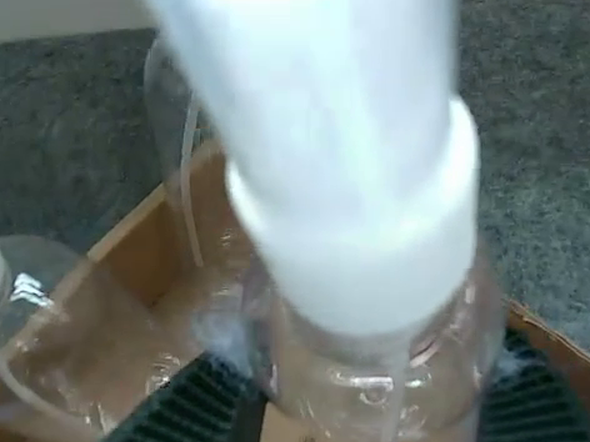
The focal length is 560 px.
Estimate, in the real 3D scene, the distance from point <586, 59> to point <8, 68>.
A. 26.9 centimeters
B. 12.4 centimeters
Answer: A. 26.9 centimeters
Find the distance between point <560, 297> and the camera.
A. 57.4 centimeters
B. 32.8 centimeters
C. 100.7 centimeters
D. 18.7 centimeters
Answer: D. 18.7 centimeters
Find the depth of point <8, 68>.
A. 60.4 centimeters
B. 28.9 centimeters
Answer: B. 28.9 centimeters
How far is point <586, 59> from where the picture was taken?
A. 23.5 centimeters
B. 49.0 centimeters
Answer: A. 23.5 centimeters
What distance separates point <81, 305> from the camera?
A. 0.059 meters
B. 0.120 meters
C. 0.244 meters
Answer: B. 0.120 meters
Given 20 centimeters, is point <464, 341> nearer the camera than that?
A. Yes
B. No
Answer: A. Yes
